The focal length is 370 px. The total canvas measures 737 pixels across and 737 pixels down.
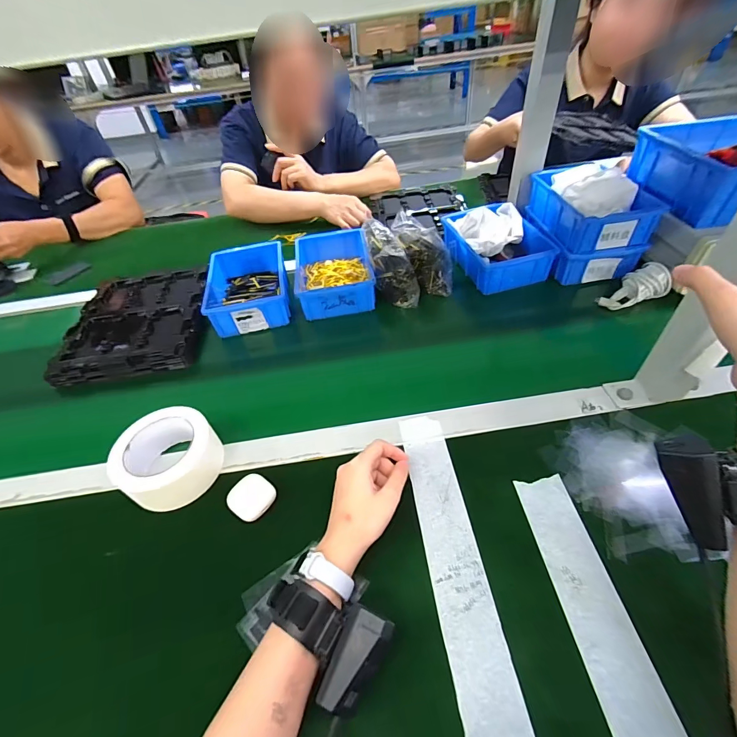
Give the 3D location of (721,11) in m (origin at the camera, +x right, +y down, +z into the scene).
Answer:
(0.743, -0.753, 0.787)

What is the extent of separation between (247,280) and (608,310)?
67.4 centimetres

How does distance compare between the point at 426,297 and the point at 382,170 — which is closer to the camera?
the point at 426,297

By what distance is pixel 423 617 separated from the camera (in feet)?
1.103

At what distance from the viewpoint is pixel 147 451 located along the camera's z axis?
1.543 feet

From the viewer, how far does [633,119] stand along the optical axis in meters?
1.125

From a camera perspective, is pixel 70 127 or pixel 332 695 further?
pixel 70 127

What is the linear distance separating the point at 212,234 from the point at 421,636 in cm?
104.5

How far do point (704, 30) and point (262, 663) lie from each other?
141.7cm

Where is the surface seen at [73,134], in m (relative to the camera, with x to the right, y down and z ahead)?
(-0.822, -0.652, 1.039)

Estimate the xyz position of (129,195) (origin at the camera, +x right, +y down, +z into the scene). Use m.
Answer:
(-0.679, -0.490, 1.060)

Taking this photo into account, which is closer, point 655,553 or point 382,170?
point 655,553

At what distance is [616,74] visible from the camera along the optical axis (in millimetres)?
1015

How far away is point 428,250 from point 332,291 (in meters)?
0.182

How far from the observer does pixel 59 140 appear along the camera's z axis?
1.024 metres

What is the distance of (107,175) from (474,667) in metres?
1.340

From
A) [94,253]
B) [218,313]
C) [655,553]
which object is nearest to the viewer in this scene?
[655,553]

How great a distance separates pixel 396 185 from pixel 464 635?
104.8 cm

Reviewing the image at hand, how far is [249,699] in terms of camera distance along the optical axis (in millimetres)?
273

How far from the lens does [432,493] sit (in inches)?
16.43

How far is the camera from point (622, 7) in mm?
894

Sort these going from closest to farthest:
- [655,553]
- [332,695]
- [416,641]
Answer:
[332,695] → [416,641] → [655,553]

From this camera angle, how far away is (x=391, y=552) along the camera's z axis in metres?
0.380
